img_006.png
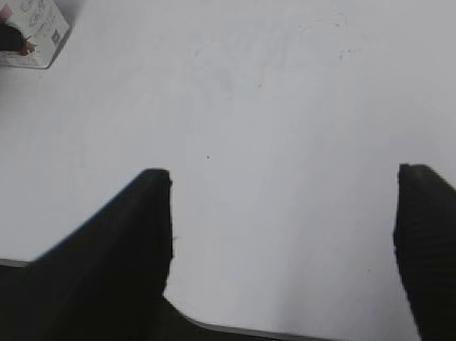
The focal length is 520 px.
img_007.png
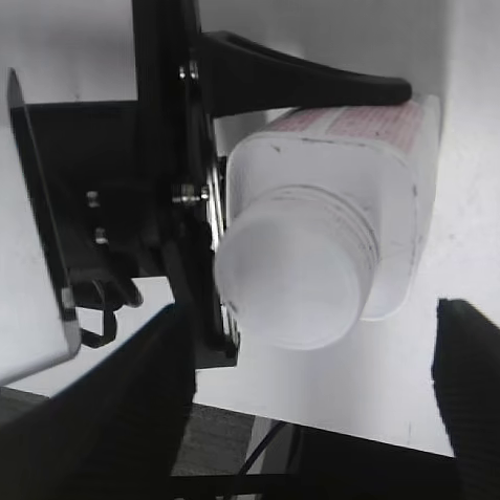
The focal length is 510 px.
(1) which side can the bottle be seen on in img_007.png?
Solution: right
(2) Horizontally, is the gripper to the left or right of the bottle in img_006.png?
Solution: right
